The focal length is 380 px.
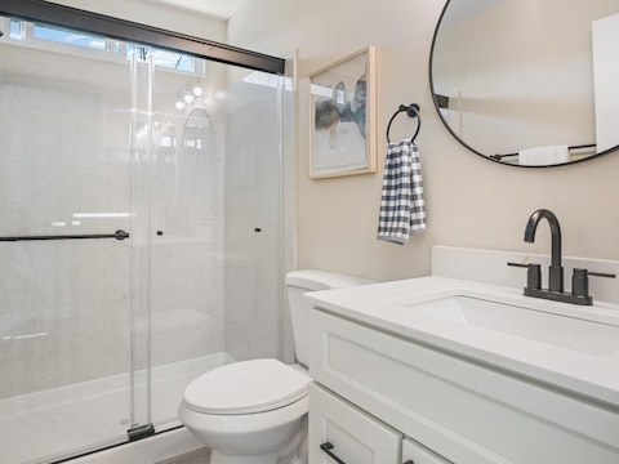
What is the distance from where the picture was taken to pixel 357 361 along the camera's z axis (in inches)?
33.1

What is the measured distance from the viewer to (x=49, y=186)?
206 cm

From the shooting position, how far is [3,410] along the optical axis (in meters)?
1.90

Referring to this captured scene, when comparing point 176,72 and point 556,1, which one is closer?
point 556,1

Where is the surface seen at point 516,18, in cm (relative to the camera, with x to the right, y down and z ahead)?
(61, -63, 117)

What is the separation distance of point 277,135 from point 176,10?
125cm

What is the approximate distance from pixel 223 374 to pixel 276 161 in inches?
49.0

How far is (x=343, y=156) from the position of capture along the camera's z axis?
1756mm

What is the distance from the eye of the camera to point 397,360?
29.6 inches

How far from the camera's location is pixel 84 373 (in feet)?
7.08

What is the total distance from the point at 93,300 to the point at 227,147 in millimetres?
1300

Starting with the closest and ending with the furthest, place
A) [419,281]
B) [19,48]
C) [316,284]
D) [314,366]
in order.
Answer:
[314,366]
[419,281]
[316,284]
[19,48]

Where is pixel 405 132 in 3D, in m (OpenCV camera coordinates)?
(0.37, -0.39, 1.49)

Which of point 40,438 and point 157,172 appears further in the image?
point 157,172

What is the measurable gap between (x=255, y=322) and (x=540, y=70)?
1.90m

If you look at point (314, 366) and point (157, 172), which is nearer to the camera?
point (314, 366)

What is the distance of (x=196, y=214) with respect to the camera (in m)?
2.49

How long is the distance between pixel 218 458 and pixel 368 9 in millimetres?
1869

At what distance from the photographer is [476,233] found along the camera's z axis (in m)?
1.26

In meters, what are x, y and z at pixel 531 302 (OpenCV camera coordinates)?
(0.55, 0.17, 0.98)

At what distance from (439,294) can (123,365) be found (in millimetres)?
2039

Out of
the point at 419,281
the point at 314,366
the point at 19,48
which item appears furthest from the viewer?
the point at 19,48

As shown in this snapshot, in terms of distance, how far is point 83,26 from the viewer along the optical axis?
160 cm
